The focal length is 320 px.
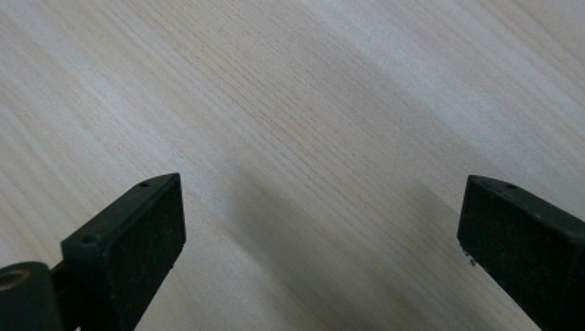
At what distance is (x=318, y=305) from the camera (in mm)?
117

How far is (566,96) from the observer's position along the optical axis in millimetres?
108

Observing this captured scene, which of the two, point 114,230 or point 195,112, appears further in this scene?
point 195,112

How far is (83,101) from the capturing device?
13.0 centimetres

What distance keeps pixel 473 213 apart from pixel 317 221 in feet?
0.17

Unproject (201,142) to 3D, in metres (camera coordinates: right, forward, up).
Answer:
(-0.036, 0.124, 0.009)

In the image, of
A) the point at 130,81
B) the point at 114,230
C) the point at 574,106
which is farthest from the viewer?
the point at 130,81

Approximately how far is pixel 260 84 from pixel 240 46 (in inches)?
0.67

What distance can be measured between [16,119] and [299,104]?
0.397 ft

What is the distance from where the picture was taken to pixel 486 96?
0.11 metres

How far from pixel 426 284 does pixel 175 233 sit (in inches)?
3.47

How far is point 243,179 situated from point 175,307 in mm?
57

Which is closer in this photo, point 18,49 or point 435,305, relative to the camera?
point 435,305

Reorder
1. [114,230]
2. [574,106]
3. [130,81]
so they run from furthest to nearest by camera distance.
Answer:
[130,81] → [574,106] → [114,230]

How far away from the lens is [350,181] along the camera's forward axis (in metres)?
0.12

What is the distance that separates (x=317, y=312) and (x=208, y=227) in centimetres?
5.2

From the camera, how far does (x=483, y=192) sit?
0.08 meters

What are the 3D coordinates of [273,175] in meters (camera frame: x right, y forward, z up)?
(-0.007, 0.120, -0.004)

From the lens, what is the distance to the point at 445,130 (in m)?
0.11

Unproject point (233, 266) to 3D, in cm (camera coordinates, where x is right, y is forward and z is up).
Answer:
(-2.3, 12.1, -3.9)

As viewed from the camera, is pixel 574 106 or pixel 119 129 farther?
pixel 119 129

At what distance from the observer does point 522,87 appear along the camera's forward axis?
110 mm

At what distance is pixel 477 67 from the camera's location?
11.2cm
